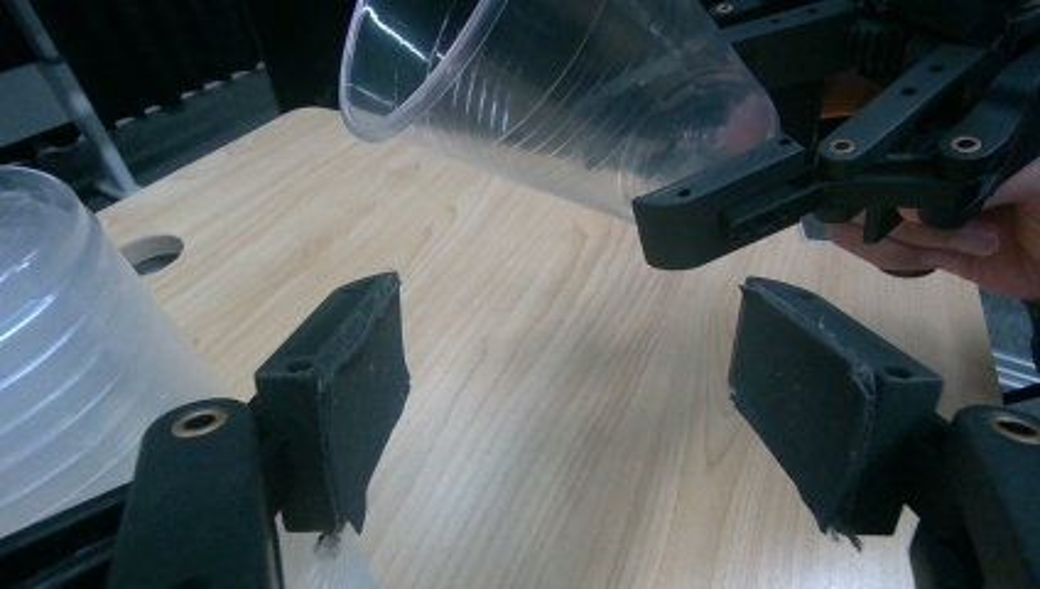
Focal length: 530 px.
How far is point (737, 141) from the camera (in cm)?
12.8
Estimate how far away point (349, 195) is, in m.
0.43
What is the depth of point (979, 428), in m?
0.06
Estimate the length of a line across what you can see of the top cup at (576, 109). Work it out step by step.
Actual span ≈ 10.3 cm
Edges: (342, 109), (773, 109)
Span in the image = 773 - 342 = 431 px
